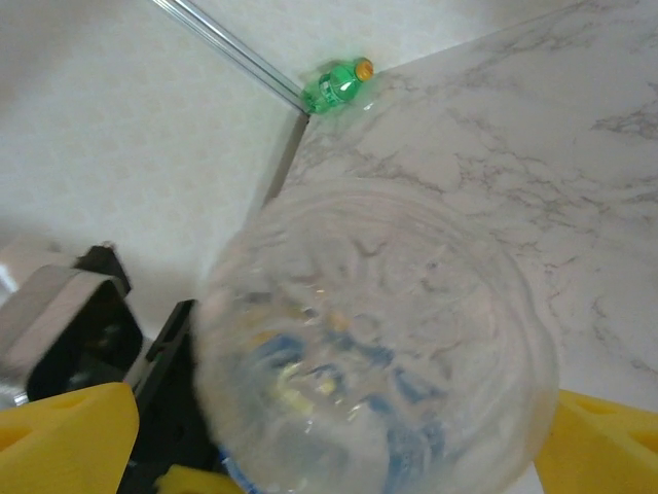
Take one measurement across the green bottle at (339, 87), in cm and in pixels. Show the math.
Actual span: about 5.8 cm
Endpoints: (331, 70), (346, 101)
Span in pixels = sqrt((346 - 331)^2 + (101 - 70)^2) = 34 px
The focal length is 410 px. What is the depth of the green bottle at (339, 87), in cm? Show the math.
Distance from the camera = focal length * actual span / span in pixels = 410 * 5.8 / 34 = 69.9 cm
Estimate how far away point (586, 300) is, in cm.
34.3
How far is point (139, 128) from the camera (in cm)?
71.2
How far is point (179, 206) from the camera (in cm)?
77.0
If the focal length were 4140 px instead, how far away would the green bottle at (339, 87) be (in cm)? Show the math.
Distance from the camera = focal length * actual span / span in pixels = 4140 * 5.8 / 34 = 706.2 cm
